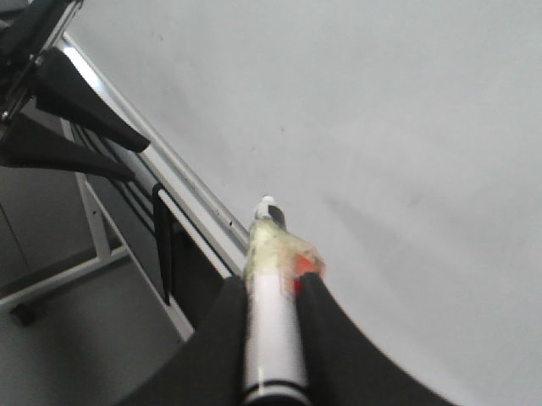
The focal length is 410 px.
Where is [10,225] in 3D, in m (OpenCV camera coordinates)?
(-0.654, 0.077, 1.039)

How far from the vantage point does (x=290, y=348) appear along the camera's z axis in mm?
87

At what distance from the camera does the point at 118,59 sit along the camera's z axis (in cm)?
50.2

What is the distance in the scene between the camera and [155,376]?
0.226 ft

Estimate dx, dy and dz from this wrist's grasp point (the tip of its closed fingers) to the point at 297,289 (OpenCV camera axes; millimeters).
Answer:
(5, -8, -14)

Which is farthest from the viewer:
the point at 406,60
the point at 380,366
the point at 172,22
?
the point at 172,22

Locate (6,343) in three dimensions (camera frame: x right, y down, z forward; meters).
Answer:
(-0.750, 0.419, 1.169)

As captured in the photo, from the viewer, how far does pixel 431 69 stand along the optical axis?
181 mm

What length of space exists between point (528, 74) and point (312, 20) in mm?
116

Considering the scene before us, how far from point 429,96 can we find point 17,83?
0.692 feet

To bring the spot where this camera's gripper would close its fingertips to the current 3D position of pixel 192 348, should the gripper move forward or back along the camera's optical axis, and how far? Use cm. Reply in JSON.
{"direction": "back", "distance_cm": 4.0}

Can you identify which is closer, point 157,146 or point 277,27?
point 277,27

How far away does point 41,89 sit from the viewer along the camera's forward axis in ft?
0.753

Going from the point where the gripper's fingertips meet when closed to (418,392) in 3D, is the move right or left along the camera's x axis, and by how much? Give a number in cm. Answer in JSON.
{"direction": "right", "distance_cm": 2.1}

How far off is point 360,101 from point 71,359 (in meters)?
1.227

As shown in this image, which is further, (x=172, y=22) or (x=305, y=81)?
(x=172, y=22)

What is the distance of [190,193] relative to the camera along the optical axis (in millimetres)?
488

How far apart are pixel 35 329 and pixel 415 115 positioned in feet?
4.376

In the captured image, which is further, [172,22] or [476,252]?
[172,22]

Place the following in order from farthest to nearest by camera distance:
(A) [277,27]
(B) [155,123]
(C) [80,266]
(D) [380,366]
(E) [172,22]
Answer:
(C) [80,266] > (B) [155,123] > (E) [172,22] > (A) [277,27] > (D) [380,366]

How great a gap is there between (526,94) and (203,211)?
36.3 cm

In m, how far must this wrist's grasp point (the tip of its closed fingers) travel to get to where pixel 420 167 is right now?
0.120

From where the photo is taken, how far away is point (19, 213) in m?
1.029

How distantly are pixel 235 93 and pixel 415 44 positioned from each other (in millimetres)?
162

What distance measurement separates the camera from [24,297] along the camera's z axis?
4.030ft

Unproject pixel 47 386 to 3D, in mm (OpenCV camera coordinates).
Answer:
(-595, 505, 1094)

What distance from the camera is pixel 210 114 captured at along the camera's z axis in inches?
14.20
